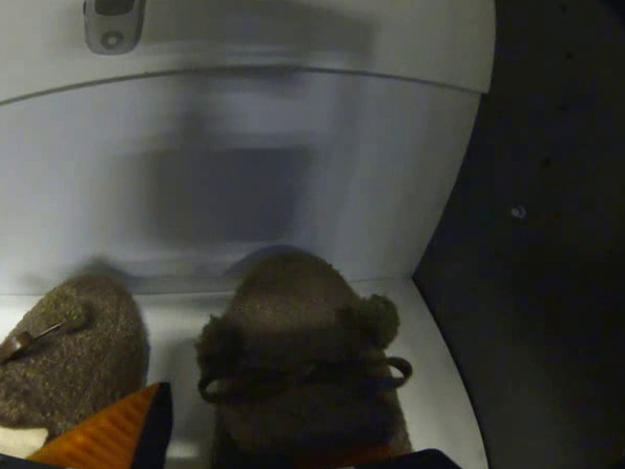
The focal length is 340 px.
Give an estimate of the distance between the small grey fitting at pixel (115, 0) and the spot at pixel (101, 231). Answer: about 14.0 centimeters
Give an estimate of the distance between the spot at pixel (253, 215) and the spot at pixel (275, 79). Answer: about 8.2 centimeters
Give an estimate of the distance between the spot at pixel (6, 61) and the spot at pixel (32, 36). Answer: about 1.9 centimeters
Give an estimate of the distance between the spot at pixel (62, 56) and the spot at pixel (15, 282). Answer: about 19.0 centimeters
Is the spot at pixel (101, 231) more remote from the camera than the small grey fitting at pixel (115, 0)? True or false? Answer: true
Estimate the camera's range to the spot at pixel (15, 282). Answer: about 17.8 centimeters
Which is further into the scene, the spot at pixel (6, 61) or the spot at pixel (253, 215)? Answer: the spot at pixel (253, 215)
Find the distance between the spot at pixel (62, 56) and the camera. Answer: about 9.6 centimeters
